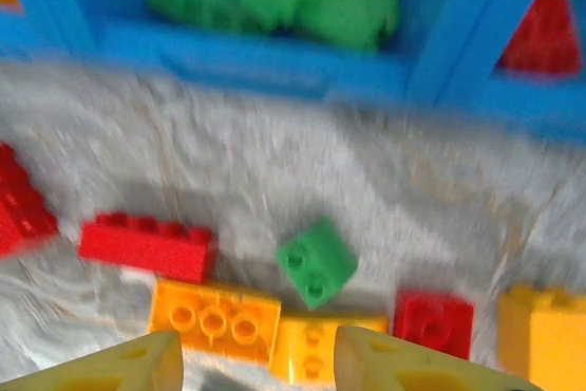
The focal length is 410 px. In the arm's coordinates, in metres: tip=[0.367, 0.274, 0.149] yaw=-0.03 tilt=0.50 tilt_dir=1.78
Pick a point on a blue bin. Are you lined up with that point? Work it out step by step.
Blue bin: pixel (264, 57)
Spot straight below the gripper: (285, 277)
Offset right in the image ≈ -0.005 m
Offset up in the image ≈ 0.093 m
Image right, in the arm's axes = (cos(yaw), sin(yaw)) = (cos(-0.03), sin(-0.03)) = (1.000, -0.030)
Image up, in the arm's axes = (-sin(yaw), cos(yaw)) = (0.030, 1.000)
Move = offset right * image right + offset up * image up = -0.005 * (1.000, -0.030) + 0.093 * (0.030, 1.000) = (-0.002, 0.093) m
Goal = tip + move = (0.367, 0.274) + (-0.002, 0.093) = (0.365, 0.367) m
Distance to move = sqrt((-0.002)^2 + 0.093^2) = 0.093 m
Lined up (within 0.02 m)? 0.093 >= 0.02, so no
